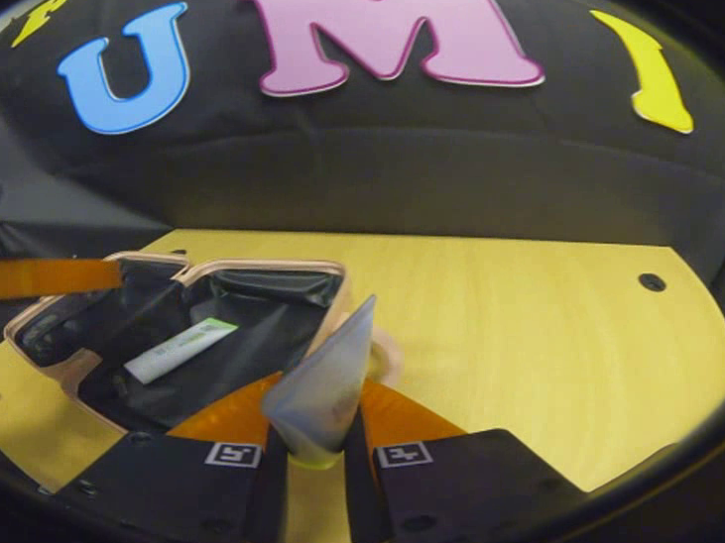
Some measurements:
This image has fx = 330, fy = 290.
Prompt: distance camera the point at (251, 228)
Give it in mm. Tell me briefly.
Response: I'd estimate 578 millimeters.

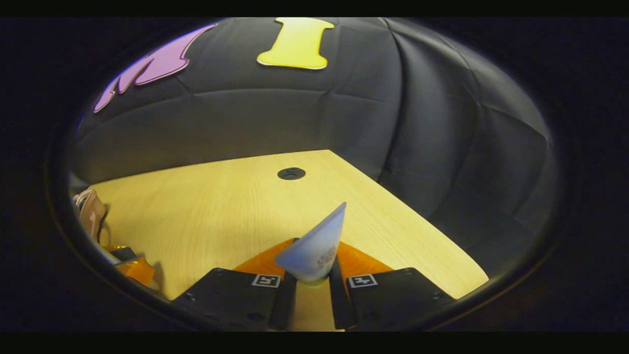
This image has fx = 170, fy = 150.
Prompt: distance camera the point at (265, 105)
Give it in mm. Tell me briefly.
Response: I'd estimate 345 millimeters.

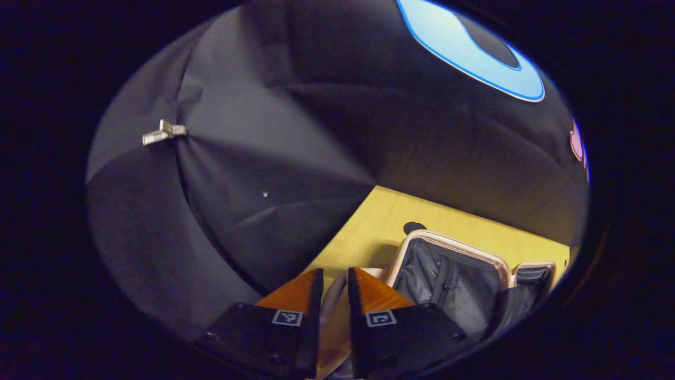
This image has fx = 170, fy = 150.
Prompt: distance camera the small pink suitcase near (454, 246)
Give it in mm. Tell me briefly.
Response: I'd estimate 187 millimeters.

